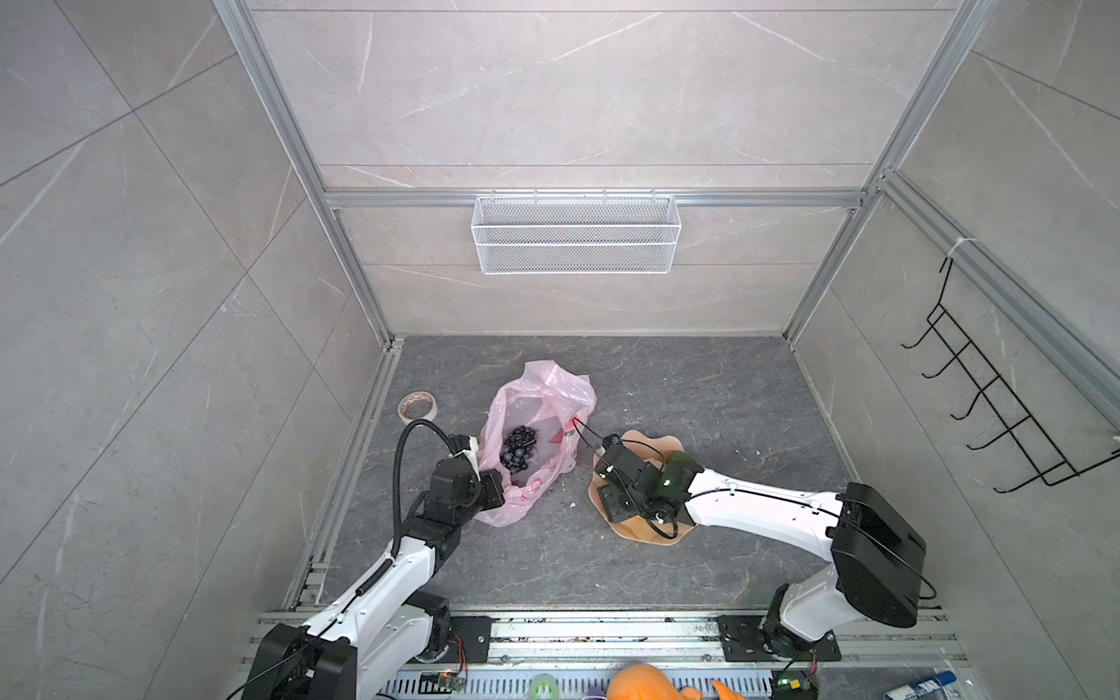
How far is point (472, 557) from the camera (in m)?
0.84
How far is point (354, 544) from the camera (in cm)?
86.2
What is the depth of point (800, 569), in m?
0.83
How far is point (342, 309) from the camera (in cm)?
105.2
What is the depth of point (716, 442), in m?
1.01
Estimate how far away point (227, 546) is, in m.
0.70
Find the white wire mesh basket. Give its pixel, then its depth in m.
(512, 240), 0.956 m
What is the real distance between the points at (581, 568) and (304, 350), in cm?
72.5
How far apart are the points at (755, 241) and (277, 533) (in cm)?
120.1
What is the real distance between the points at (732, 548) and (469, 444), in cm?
56.4
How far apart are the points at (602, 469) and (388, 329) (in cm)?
86.2
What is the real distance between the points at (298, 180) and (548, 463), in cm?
77.8
